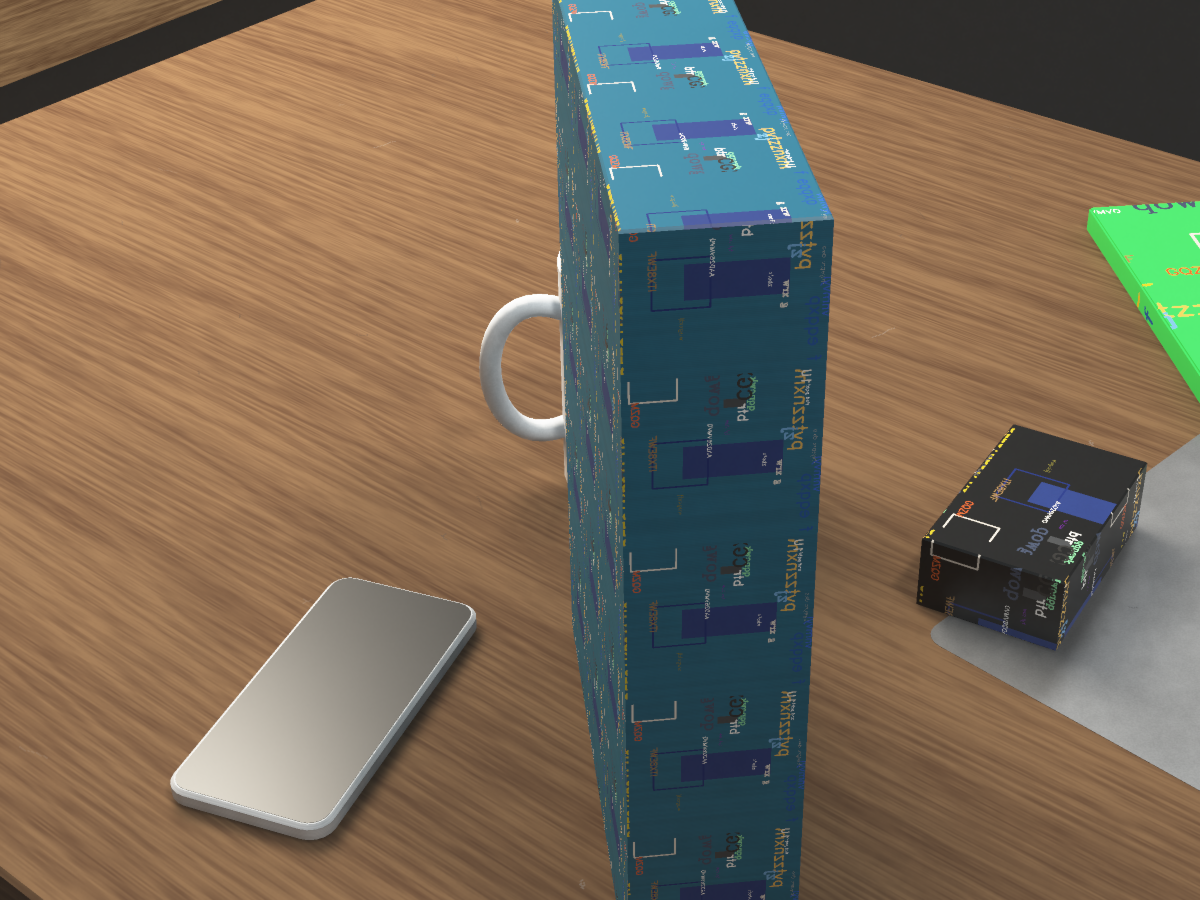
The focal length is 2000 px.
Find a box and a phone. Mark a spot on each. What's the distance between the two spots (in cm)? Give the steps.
Box: pixel (1031, 535), depth ≈ 82.4 cm
Phone: pixel (325, 709), depth ≈ 78.3 cm
Difference in the image plane ≈ 29.3 cm
Depth difference = 82.4 − 78.3 = 4.1 cm
Distance = √(difference in the image plane² + depth difference²) = √(29.3² + 4.1²) = 29.6 cm
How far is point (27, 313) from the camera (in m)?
1.07
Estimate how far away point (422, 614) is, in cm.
83.2
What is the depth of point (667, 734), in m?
0.61
